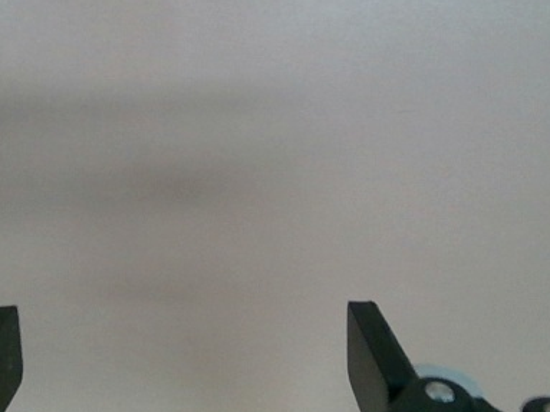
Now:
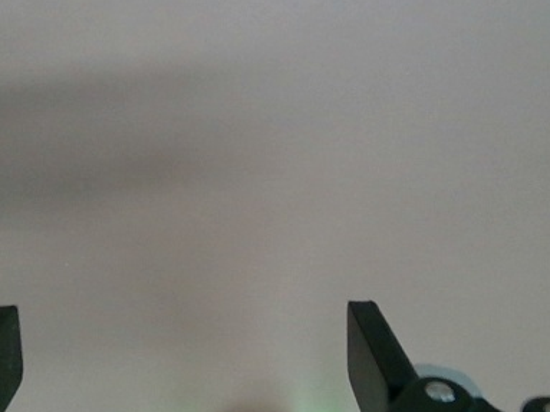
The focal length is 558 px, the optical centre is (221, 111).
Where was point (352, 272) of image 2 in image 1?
hidden
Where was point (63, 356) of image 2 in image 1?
[88, 403]
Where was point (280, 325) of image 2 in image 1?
[312, 398]
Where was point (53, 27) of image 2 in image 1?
[116, 76]
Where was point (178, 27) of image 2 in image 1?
[238, 87]
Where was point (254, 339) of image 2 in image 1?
[284, 410]
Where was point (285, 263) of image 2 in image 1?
[323, 334]
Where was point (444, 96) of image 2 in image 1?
[503, 180]
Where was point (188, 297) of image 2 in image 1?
[220, 358]
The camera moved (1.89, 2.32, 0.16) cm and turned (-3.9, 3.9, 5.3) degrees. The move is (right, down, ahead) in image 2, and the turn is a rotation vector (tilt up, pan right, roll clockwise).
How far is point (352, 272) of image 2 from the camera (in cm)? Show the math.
Same point in image 1: hidden, so can't triangulate
Depth ≈ 65.9 cm
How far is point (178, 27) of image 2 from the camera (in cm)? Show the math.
Same point in image 1: (238, 87)
Lens distortion: small
With the camera's turn undone = (238, 87) rotated by (3.9, -3.9, -5.3) degrees = (196, 49)
Shift in y = 49 - 27 = 22 px
Pixels from centre = 49 - 111 = -62 px
Depth = (focal length × move down - pixels from centre × move ahead) / shift = (558 × 2.32 - (-62) × 0.16) / 22 = (1294.56 - (-9.92)) / 22 = 1304.48 / 22 = 59.3 cm
